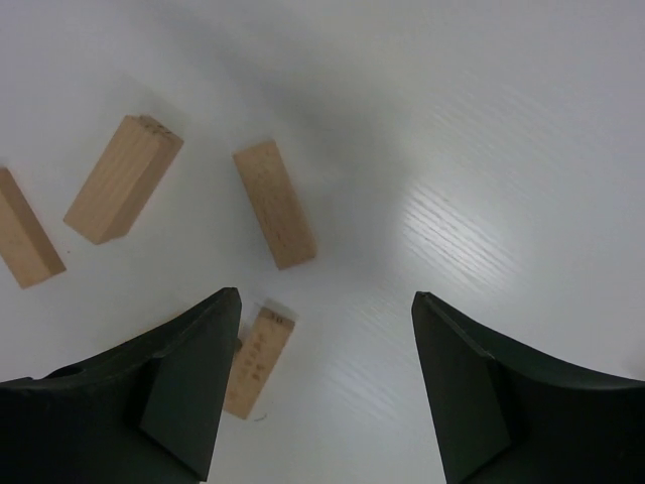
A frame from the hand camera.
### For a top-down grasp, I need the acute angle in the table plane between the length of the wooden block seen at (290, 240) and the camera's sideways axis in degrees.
69

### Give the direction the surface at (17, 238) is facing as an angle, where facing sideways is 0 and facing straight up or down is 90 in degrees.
89

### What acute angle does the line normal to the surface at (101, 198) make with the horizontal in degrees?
86

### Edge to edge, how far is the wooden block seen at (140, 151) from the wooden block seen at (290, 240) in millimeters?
33

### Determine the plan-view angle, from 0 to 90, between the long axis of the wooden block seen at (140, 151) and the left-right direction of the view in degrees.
52

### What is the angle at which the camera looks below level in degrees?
77

